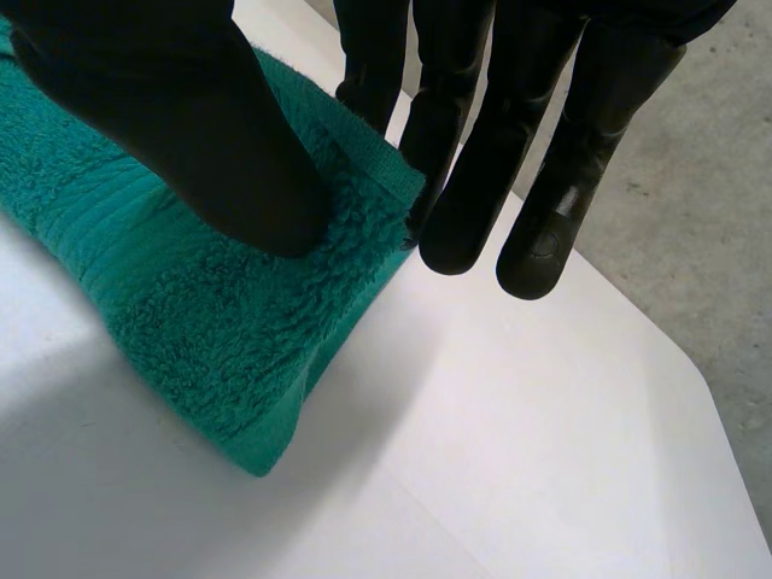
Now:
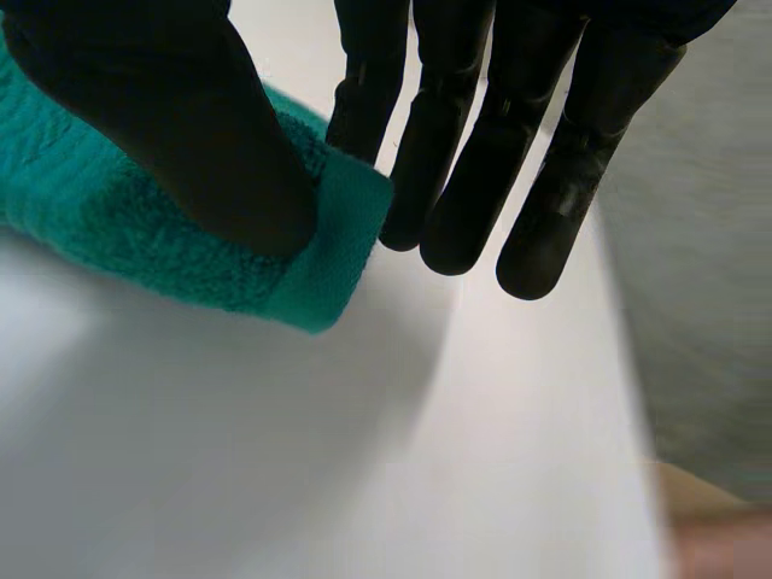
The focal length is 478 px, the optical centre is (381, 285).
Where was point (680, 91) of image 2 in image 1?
out of view
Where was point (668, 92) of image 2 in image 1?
out of view
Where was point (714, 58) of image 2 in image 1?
out of view
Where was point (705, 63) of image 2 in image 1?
out of view
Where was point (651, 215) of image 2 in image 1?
out of view
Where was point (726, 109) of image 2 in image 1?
out of view
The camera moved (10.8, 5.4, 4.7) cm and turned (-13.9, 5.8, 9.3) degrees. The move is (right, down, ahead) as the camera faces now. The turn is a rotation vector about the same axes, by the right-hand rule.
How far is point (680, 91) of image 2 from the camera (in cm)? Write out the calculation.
Match in image 1: out of view, so can't triangulate
Depth ≈ 55.1 cm
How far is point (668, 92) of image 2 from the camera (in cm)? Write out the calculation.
Match in image 1: out of view, so can't triangulate
Depth ≈ 55.5 cm
